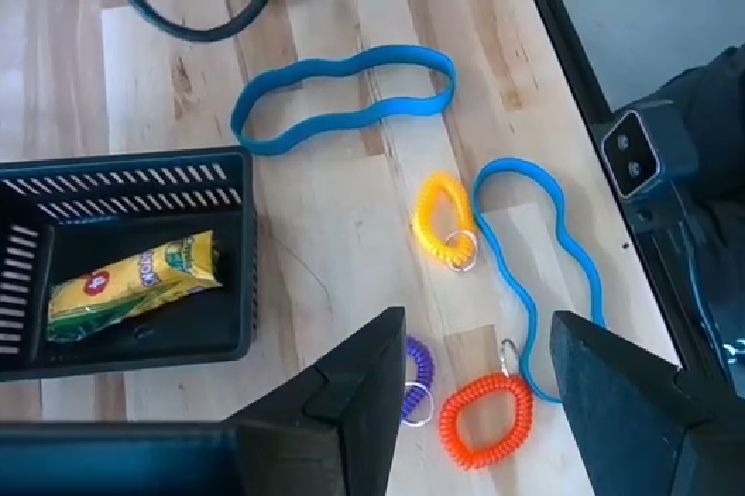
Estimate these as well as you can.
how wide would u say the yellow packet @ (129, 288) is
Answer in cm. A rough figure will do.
3 centimeters
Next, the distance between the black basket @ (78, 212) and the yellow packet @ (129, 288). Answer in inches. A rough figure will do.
3 inches
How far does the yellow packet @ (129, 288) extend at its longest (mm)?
92 millimeters
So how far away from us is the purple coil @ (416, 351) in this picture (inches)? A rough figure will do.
10 inches
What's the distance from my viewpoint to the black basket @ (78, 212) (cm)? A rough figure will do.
27 centimeters
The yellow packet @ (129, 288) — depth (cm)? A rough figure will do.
24 centimeters
